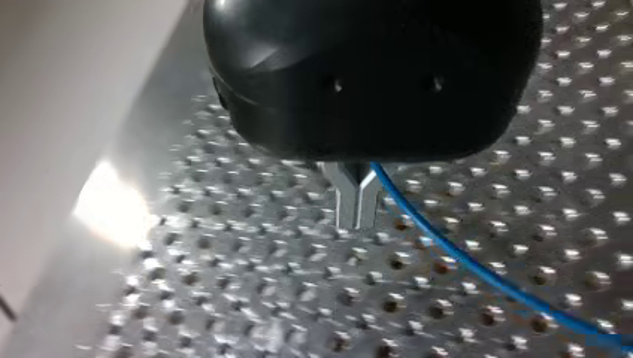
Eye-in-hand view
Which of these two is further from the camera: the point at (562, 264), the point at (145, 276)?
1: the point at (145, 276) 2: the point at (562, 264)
1

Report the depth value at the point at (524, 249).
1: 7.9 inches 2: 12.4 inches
1

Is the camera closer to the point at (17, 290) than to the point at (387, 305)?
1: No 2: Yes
1

